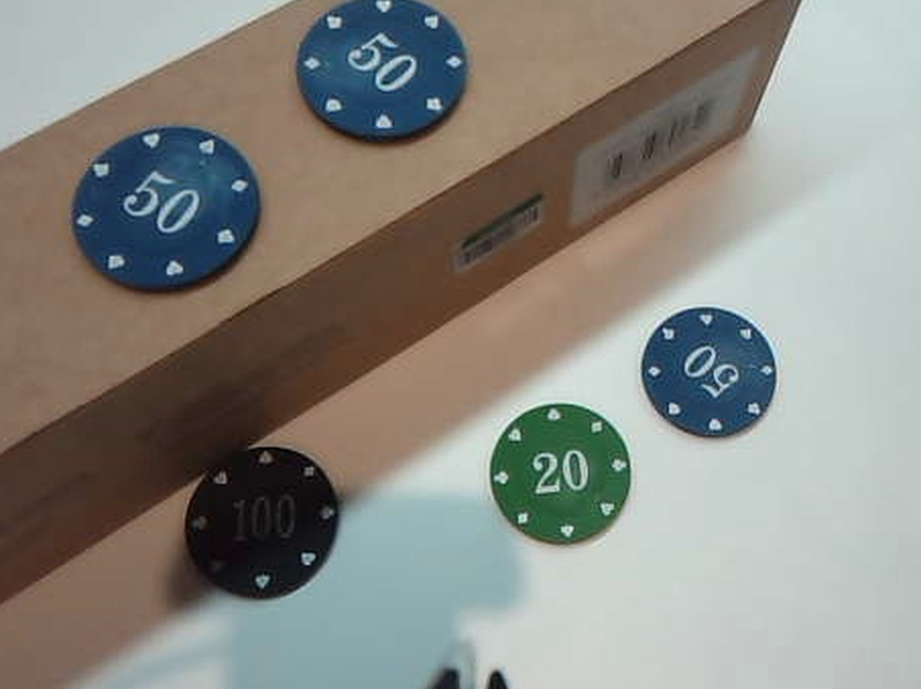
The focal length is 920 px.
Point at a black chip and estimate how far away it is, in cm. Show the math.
Pixel: (263, 511)
Edge pixels: (202, 480), (322, 560)
Apparent size = √((322 - 202)² + (560 - 480)²) = 144 px
True size ≈ 3.9 cm
Distance from the camera = focal length × true size / apparent size = 920 × 3.9 / 144 = 24.9 cm
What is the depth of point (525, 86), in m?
0.217
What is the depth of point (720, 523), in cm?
25.2
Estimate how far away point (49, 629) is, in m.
0.234
